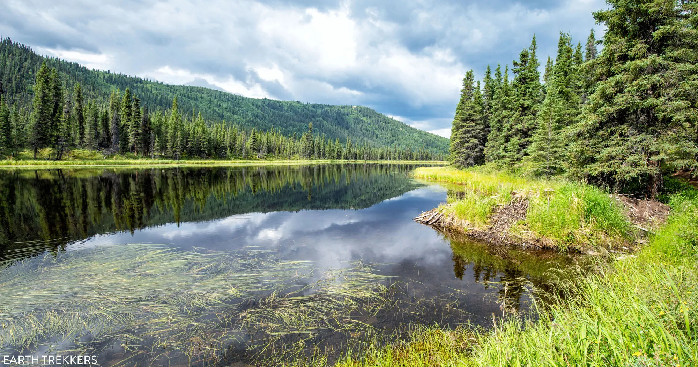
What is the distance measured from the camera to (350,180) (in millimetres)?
42406

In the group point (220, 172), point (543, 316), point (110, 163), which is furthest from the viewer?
point (110, 163)

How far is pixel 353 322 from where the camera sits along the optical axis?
5652mm

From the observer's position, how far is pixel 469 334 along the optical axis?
5172mm

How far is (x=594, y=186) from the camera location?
1367 centimetres

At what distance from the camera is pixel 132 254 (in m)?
9.04

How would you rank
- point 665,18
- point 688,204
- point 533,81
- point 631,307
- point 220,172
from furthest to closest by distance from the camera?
point 220,172 > point 533,81 > point 665,18 > point 688,204 > point 631,307

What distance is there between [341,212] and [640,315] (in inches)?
602

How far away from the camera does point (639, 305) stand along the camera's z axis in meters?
3.46

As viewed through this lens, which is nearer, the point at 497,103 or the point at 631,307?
the point at 631,307

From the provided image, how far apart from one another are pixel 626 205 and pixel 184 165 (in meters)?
84.5

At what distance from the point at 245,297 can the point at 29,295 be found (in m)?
4.85

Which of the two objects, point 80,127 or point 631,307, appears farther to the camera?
point 80,127

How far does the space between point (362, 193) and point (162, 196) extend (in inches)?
692

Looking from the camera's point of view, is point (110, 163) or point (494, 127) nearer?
point (494, 127)

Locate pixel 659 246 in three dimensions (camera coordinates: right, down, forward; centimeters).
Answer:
(860, 176, 745)

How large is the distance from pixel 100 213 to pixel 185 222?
565cm

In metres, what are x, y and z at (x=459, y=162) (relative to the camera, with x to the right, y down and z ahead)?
(17.42, -3.35, 42.22)

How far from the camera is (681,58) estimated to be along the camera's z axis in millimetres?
12023

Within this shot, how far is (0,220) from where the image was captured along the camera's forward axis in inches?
498

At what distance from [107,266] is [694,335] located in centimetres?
1179

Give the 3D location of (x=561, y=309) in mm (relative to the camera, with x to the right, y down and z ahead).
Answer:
(3967, 2350, 5008)

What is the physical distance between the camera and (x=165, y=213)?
15492 mm
